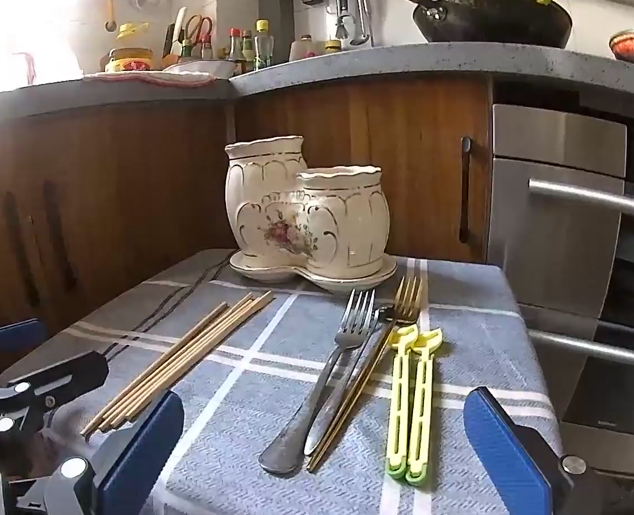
From where the picture was taken, pixel (295, 442) is about 164 mm away.
Taking depth into account, pixel (578, 283) and pixel (426, 11) are 573 mm apart.
Checking pixel (247, 500) against pixel (92, 339), the farther from the camera turns out to be pixel (92, 339).
From the camera's viewpoint, the closer of pixel (426, 11) and pixel (473, 225) is pixel (473, 225).
Comparing pixel (338, 320) and pixel (578, 283), the more distant object is pixel (578, 283).
From pixel (295, 442) to pixel (92, 339) it is 232 mm.
